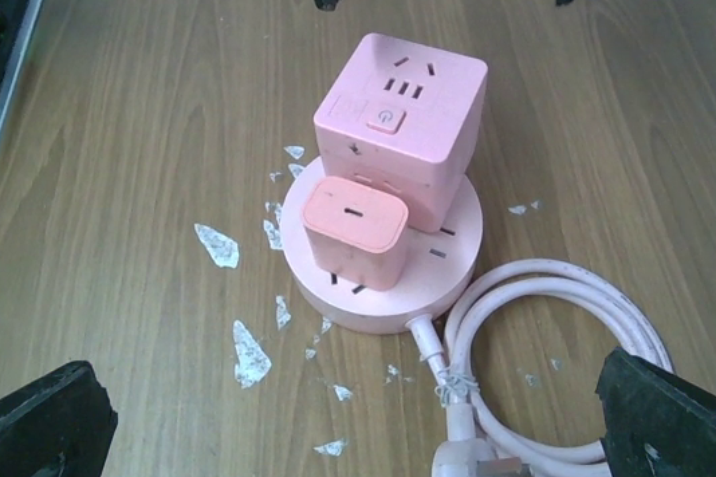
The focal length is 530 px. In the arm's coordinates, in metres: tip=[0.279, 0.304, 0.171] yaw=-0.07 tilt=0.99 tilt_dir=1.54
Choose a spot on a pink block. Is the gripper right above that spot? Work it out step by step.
Pink block: at (354, 221)
Spot straight below the gripper: (374, 464)
Gap right in the picture ≈ -0.004 m
Gap up in the picture ≈ 0.084 m
Picture right, in the arm's axes = (cos(yaw), sin(yaw)) = (cos(-0.07), sin(-0.07)) = (0.998, -0.070)
Picture up, in the arm's axes = (-sin(yaw), cos(yaw)) = (0.070, 0.998)
Move = gap right * picture right + gap up * picture up = -0.004 * (0.998, -0.070) + 0.084 * (0.070, 0.998) = (0.002, 0.084) m
Target = tip + move = (0.279, 0.304) + (0.002, 0.084) = (0.281, 0.388) m
Distance to move = sqrt(0.002^2 + 0.084^2) = 0.084 m
Lined up (within 0.02 m)? 0.084 >= 0.02, so no
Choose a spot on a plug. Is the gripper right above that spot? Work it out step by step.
Plug: at (398, 114)
Spot straight below the gripper: (374, 464)
Gap right in the picture ≈ 0.016 m
Gap up in the picture ≈ 0.121 m
Picture right, in the arm's axes = (cos(yaw), sin(yaw)) = (cos(-0.07), sin(-0.07)) = (0.998, -0.070)
Picture up, in the arm's axes = (-sin(yaw), cos(yaw)) = (0.070, 0.998)
Move = gap right * picture right + gap up * picture up = 0.016 * (0.998, -0.070) + 0.121 * (0.070, 0.998) = (0.024, 0.120) m
Target = tip + move = (0.279, 0.304) + (0.024, 0.120) = (0.303, 0.424) m
Distance to move = sqrt(0.024^2 + 0.120^2) = 0.122 m
Lined up (within 0.02 m)? 0.122 >= 0.02, so no
